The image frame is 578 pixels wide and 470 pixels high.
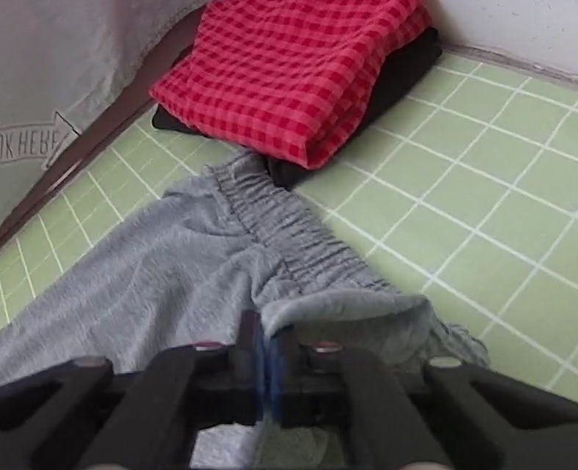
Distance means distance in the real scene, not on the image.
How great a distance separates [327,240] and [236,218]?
7.5 cm

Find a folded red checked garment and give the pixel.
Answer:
[303,59]

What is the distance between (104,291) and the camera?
43.8 centimetres

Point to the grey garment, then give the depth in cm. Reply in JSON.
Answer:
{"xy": [149, 265], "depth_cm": 40.0}

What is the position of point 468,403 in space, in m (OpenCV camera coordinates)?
(0.027, 0.025, 0.076)

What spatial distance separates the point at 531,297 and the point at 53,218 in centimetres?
50.7

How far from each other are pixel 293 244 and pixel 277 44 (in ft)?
0.689

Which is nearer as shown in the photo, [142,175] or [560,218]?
[560,218]

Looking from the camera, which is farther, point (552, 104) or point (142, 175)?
point (142, 175)

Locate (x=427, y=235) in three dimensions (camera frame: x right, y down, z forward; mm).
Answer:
(88, 1, 341)

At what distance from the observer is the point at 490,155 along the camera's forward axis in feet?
1.170

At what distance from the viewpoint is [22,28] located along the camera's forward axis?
19.94 inches

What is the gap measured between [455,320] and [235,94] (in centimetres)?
25.0

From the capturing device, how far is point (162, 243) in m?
0.410

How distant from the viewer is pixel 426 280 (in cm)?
32.2

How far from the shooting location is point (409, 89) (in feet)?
1.427

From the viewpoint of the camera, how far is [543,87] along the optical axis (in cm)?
36.9

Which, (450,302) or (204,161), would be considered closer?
(450,302)

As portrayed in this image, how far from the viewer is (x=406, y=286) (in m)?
0.325
